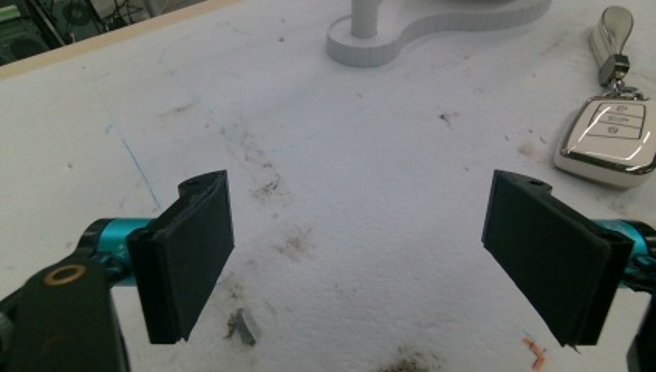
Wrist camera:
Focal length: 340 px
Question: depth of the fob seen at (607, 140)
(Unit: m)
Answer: 0.174 m

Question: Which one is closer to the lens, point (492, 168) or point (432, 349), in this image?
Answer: Point (432, 349)

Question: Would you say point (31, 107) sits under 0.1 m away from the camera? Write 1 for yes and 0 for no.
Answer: 0

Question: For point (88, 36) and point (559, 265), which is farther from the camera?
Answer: Point (88, 36)

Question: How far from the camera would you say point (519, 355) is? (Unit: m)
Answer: 0.129 m

